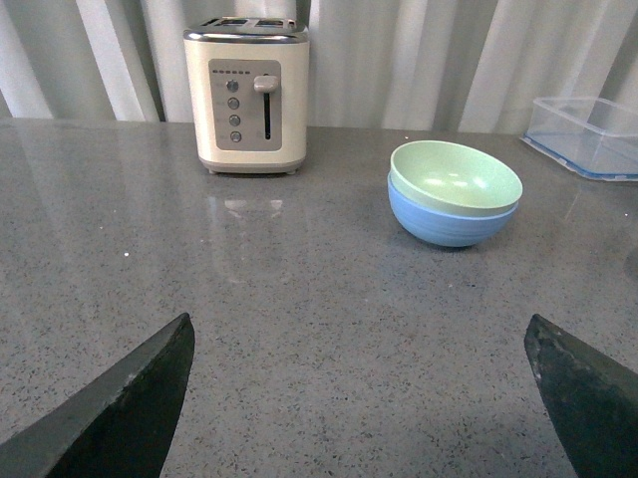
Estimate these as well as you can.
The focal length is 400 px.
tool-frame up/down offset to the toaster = Up: 0.021 m.
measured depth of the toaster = 0.461 m.
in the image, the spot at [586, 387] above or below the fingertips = Below.
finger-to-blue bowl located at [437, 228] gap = 0.306 m.
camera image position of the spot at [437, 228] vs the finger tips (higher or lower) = Higher.
